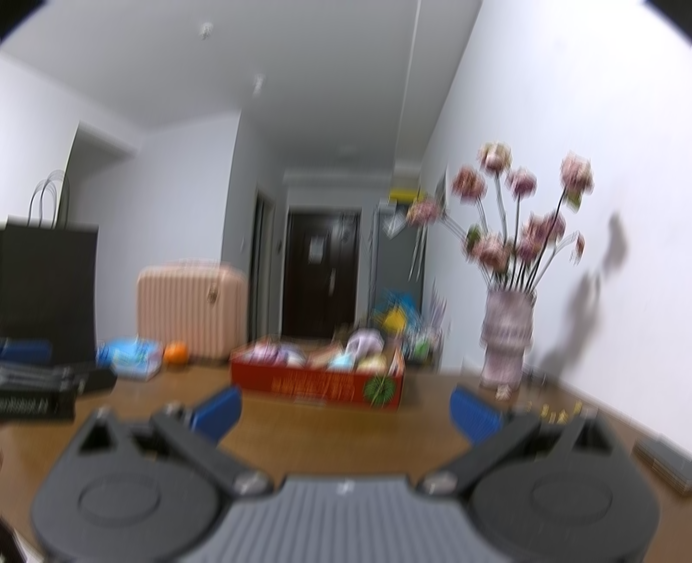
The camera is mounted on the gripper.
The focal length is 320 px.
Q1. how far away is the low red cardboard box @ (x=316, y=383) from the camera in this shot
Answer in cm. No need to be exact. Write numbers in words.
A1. fifty-seven centimetres

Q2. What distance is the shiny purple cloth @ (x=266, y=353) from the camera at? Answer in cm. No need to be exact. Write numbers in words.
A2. sixty-one centimetres

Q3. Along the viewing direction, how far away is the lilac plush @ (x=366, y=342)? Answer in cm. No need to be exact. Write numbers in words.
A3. sixty-four centimetres

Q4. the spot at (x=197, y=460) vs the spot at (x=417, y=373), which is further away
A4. the spot at (x=417, y=373)

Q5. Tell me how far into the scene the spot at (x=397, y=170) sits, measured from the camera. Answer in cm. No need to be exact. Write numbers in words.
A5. three hundred eighty-five centimetres

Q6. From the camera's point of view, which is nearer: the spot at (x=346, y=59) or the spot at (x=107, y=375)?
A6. the spot at (x=107, y=375)

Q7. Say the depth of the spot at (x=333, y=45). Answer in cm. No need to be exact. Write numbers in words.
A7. one hundred seventy-three centimetres

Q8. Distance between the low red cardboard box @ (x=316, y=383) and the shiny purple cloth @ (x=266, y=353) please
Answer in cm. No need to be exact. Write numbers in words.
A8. twelve centimetres

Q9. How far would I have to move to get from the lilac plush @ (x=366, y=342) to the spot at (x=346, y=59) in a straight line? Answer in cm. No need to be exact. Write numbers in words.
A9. two hundred thirty-seven centimetres

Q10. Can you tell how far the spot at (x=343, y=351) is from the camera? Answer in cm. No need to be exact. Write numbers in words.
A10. sixty-nine centimetres

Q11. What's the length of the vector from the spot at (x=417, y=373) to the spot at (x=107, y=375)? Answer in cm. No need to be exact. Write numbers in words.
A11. seventy-five centimetres

